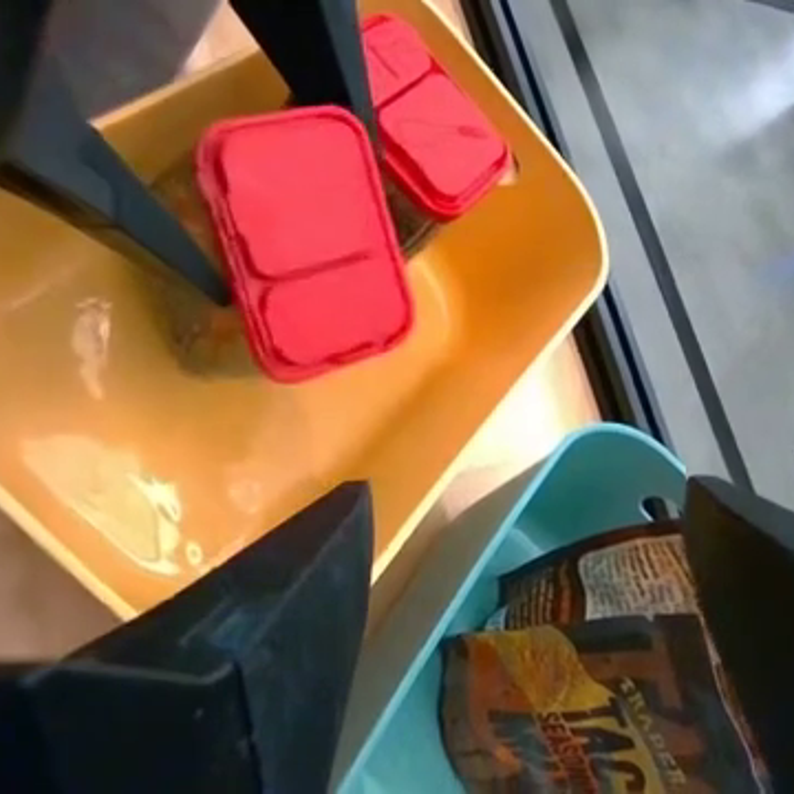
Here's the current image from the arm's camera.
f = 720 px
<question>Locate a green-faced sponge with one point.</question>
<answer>Not found</answer>
